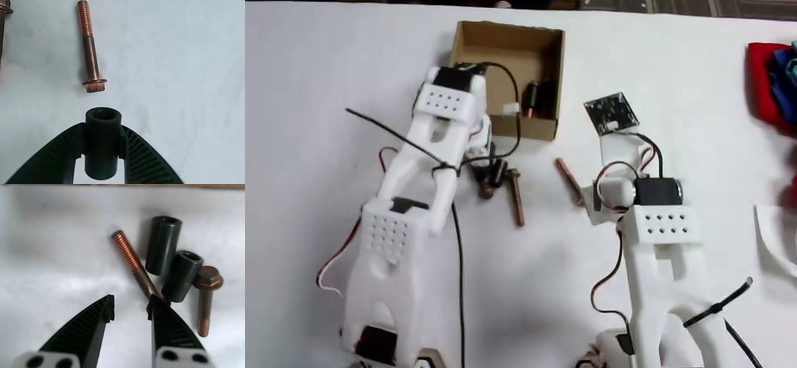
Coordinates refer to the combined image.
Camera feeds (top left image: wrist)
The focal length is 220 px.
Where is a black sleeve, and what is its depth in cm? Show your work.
Location: (102, 153)
Edges: (102, 179), (104, 107)
Apparent span = √((104 - 102)² + (179 - 107)²) = 72 px
True span ≈ 4.4 cm
Distance from the camera = focal length × true span / apparent span = 220 × 4.4 / 72 = 13.4 cm
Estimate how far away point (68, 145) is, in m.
0.11
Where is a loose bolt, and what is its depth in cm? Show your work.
Location: (90, 45)
Edges: (77, 8), (97, 91)
Apparent span = √((97 - 77)² + (91 - 8)²) = 85 px
True span ≈ 7.2 cm
Distance from the camera = focal length × true span / apparent span = 220 × 7.2 / 85 = 18.6 cm
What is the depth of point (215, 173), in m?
0.21
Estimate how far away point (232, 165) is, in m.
0.21
